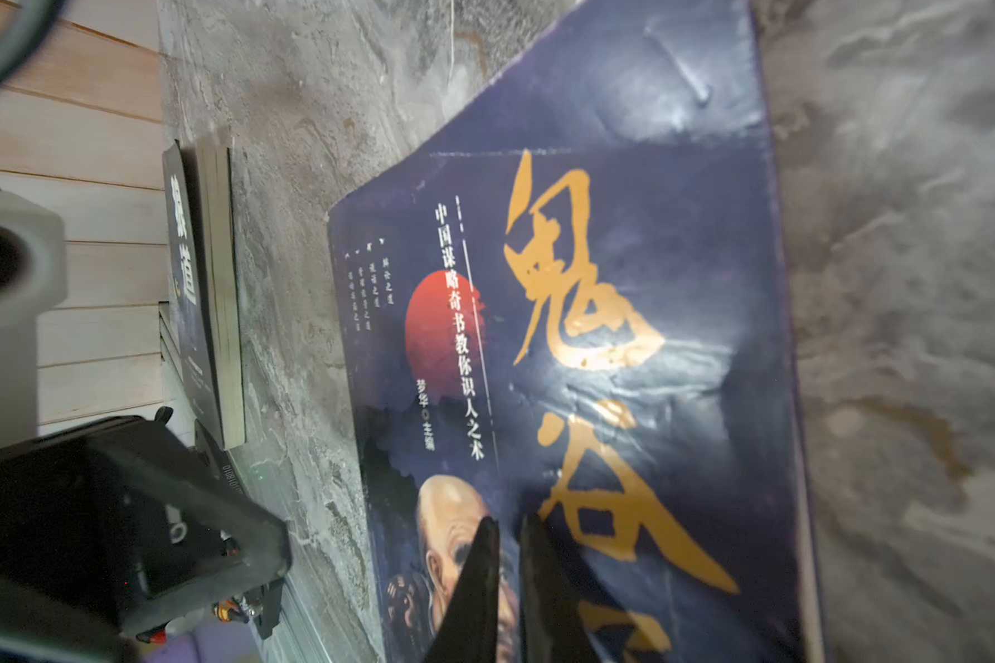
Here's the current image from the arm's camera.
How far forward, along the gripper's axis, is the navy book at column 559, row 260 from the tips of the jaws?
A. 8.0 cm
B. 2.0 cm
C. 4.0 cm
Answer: B
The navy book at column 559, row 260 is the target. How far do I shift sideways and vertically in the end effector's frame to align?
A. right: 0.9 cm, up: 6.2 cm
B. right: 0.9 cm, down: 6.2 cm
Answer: A
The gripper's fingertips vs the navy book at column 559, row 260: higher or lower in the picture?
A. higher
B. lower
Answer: B
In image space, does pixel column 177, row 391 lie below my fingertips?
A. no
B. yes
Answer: A
